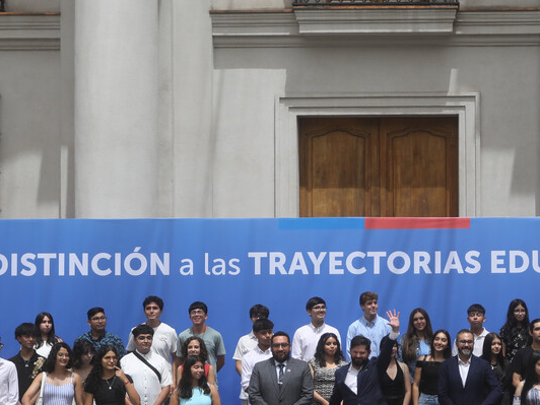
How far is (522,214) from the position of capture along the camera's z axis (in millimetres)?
15199

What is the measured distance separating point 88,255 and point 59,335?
0.95 metres

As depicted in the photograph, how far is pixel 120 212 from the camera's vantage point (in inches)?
577

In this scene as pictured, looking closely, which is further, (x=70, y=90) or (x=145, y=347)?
(x=70, y=90)

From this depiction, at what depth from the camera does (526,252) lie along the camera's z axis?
12652 mm

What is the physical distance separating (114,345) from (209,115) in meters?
4.62

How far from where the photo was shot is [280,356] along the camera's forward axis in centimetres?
1115

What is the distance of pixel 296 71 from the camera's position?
51.3ft

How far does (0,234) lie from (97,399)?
117 inches

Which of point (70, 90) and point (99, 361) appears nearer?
point (99, 361)

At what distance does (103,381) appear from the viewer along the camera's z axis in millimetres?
11210

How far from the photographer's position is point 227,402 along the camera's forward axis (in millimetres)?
12846

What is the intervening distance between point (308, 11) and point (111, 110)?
2.86 metres

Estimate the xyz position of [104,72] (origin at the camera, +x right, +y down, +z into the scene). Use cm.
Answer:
(-205, -161, 1483)

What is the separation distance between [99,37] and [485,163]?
5234mm

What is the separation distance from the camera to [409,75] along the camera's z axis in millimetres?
15510

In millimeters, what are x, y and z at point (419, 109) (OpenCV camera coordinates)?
(2011, -1257, 15471)

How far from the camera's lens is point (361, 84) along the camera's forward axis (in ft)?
51.1

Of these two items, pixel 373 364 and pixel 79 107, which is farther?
pixel 79 107

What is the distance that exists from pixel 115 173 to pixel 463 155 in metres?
4.55

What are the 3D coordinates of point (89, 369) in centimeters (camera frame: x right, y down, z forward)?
(-176, 165, 1155)
